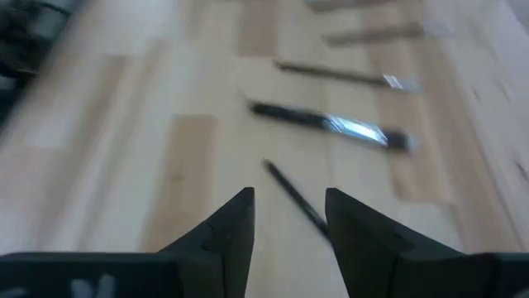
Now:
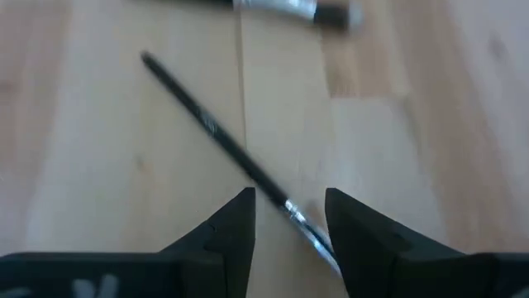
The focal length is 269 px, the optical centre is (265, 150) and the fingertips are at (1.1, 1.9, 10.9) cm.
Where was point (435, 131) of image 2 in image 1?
[474, 229]
